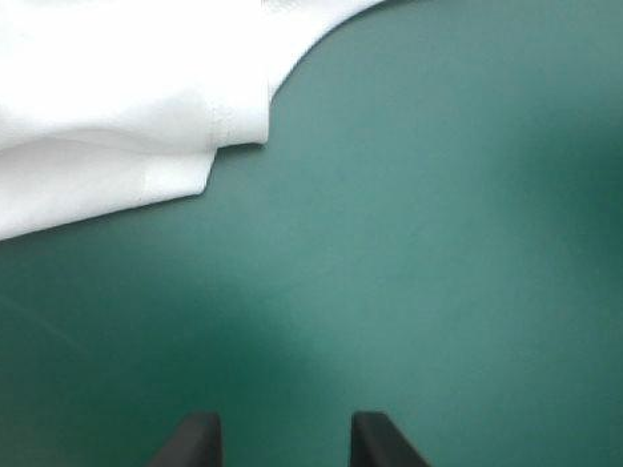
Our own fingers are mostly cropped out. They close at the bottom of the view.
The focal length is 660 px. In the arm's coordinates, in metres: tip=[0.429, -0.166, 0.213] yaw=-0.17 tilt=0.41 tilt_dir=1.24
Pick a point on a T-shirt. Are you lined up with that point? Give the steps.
T-shirt: at (52, 120)
Going straight down, the gripper lands at: (265, 381)
Error right in the picture ~ -0.070 m
Error up in the picture ~ 0.094 m
Picture right, in the arm's axes = (cos(yaw), sin(yaw)) = (cos(-0.17), sin(-0.17)) = (0.986, -0.169)
Picture up, in the arm's axes = (-sin(yaw), cos(yaw)) = (0.169, 0.986)
Move = error right * picture right + error up * picture up = -0.070 * (0.986, -0.169) + 0.094 * (0.169, 0.986) = (-0.053, 0.105) m
Target = tip + move = (0.429, -0.166) + (-0.053, 0.105) = (0.376, -0.061) m
Length of the move = sqrt((-0.053)**2 + 0.105**2) = 0.118 m
Lined up (within 0.02 m)? 0.118 >= 0.02, so no
